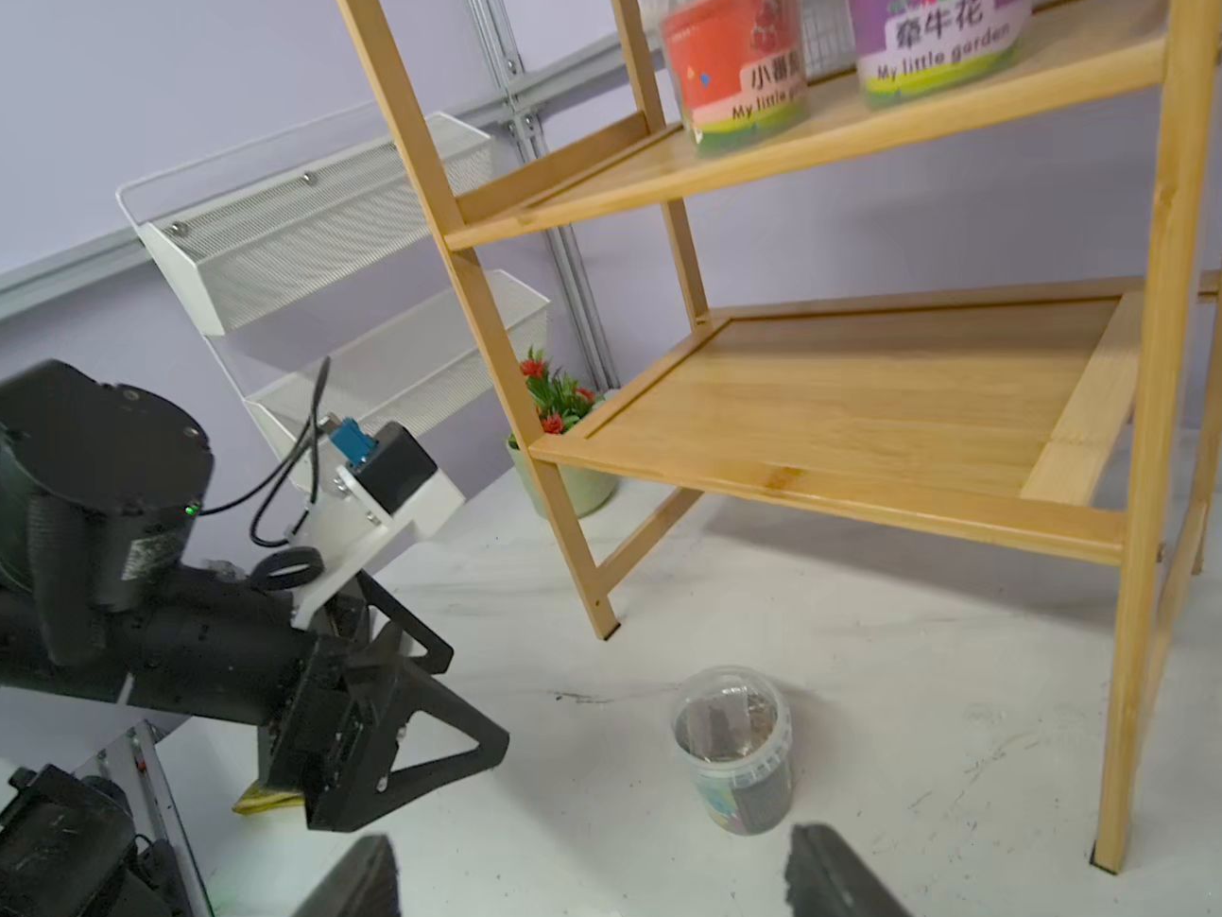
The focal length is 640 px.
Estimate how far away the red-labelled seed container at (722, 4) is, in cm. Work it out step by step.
Physical span ≈ 5.8 cm
Edge pixels: (665, 51), (803, 49)
Span in pixels = sqrt((803 - 665)^2 + (51 - 49)^2) = 138 px
Distance from the camera = focal length * physical span / span in pixels = 640 * 5.8 / 138 = 26.9 cm
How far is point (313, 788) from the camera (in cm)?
26.3
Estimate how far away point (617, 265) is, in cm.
90.2
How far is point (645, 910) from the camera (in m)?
0.35
